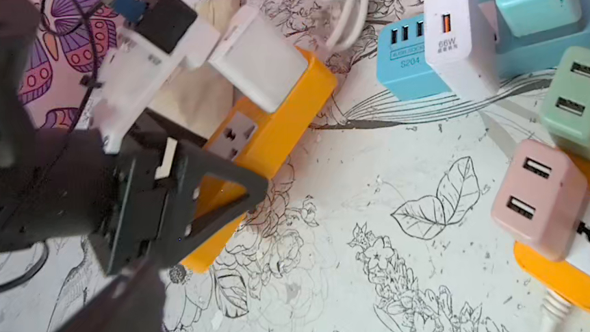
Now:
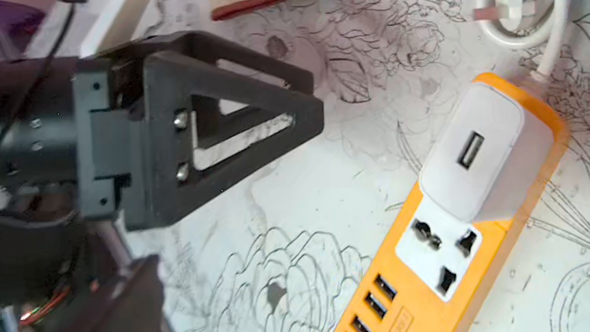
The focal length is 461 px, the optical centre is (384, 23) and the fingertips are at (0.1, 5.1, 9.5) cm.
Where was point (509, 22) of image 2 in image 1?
[348, 222]
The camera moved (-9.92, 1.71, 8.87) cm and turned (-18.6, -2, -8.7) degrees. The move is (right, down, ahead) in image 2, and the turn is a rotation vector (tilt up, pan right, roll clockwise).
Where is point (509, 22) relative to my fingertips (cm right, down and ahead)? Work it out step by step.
In image 1: (348, 222)
Lens distortion: small
With the camera's turn undone = (348, 222) rotated by (18.6, 2, 8.7) degrees = (350, 56)
Parallax in x = 350 - 509 = -159 px
Pixels from centre = 350 - 384 = -34 px
Depth = (focal length · move right - pixels from centre · move ahead) / parallax = (461 · (-9.92) - (-34) · 8.87) / (-159) = (-4573.12 - (-301.58)) / (-159) = -4271.54 / (-159) = 26.9 cm
Right of the camera = (x - centre x) · depth / focal length = (509 - 384) · 26.9 / 461 = 7.3 cm
Down from the camera = (y - centre y) · depth / focal length = (22 - 23) · 26.9 / 461 = -0.1 cm
Offset = (right, down, depth) - fingertips = (7.3, -0.1, 26.9) - (0.1, 5.1, 9.5) = (7.2, -5.2, 17.4) cm
Between the fingers? no
